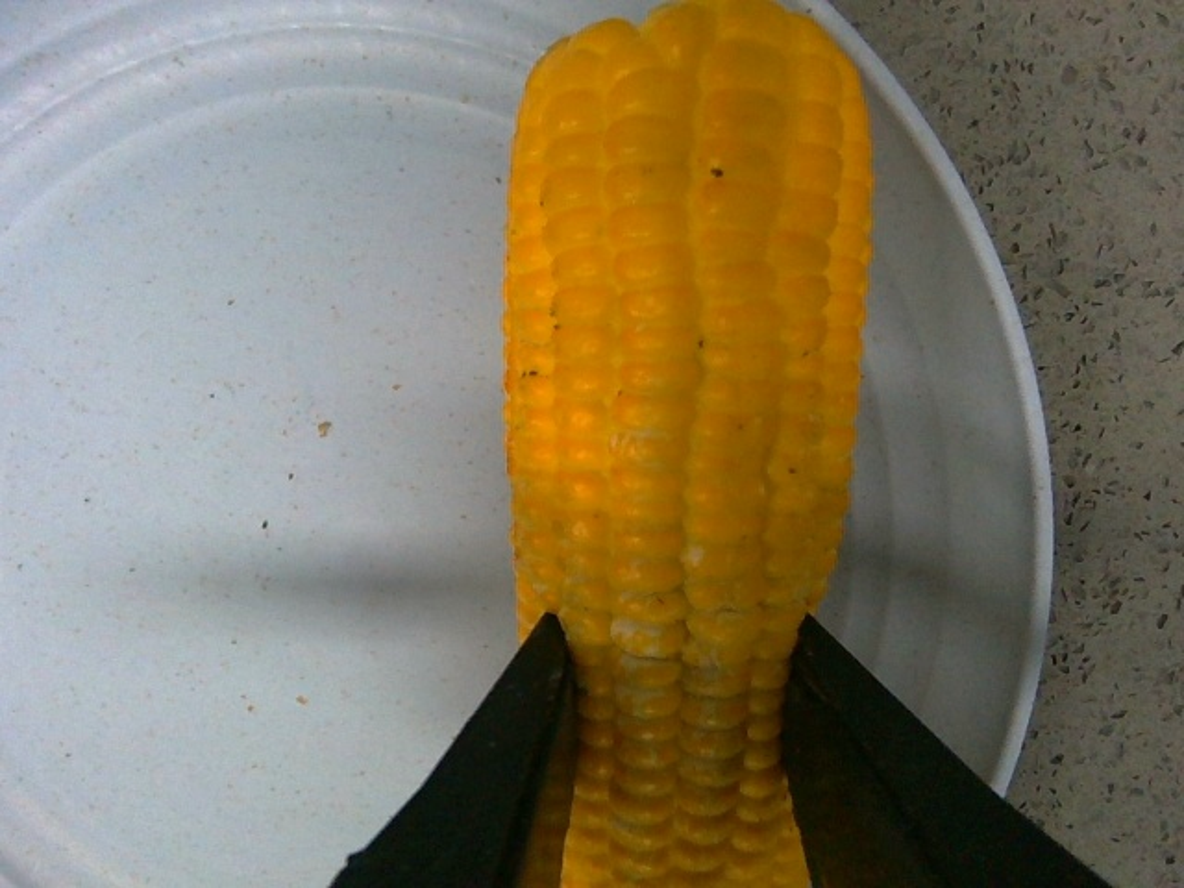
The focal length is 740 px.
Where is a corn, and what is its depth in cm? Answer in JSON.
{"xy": [689, 232], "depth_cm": 7.6}
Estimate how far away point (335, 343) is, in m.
0.127
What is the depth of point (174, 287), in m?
0.124
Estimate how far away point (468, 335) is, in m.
0.127
